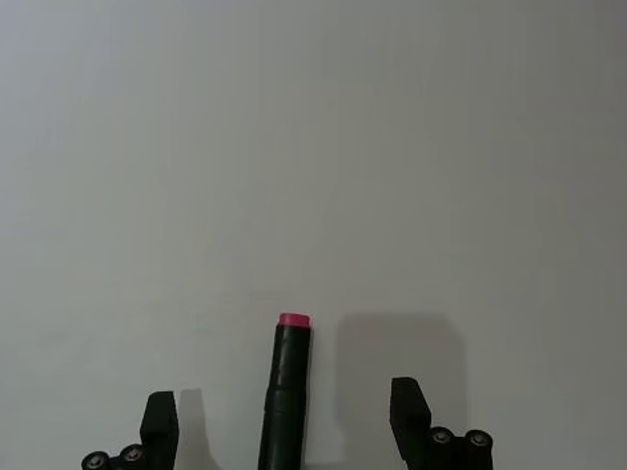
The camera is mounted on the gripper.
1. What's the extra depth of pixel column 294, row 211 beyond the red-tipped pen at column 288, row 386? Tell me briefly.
Looks like 37 mm.
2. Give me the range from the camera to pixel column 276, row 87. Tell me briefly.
The camera is 255 mm from pixel column 276, row 87.
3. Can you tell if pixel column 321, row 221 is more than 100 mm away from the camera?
yes
